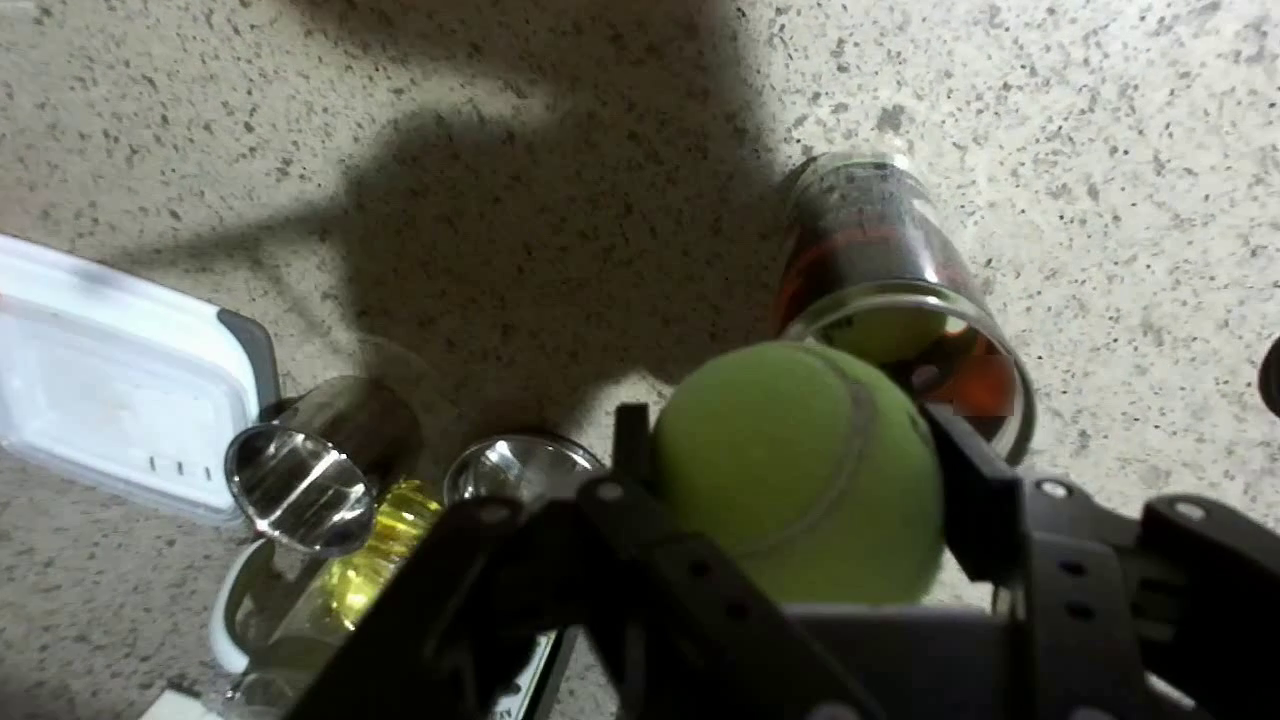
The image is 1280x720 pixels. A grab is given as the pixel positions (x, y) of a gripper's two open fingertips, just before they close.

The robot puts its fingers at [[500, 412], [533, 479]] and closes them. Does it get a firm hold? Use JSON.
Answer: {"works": true}

